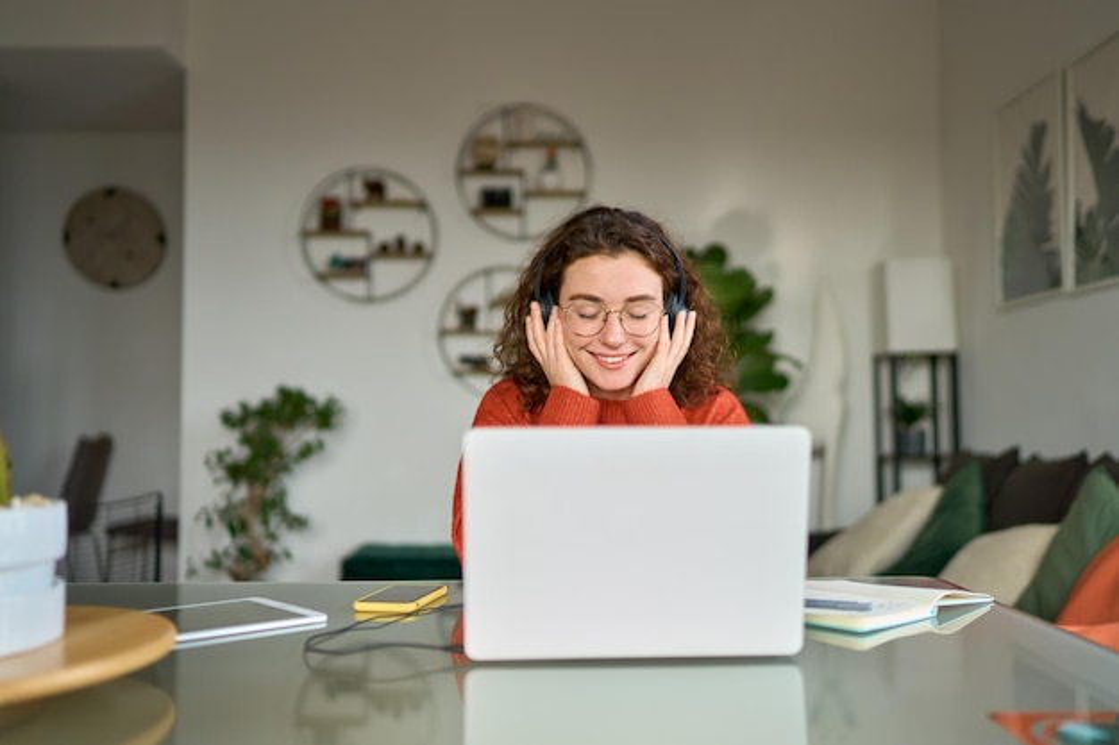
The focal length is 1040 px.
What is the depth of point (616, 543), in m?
0.902
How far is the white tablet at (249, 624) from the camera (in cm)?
114.0
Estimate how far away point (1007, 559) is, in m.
2.570
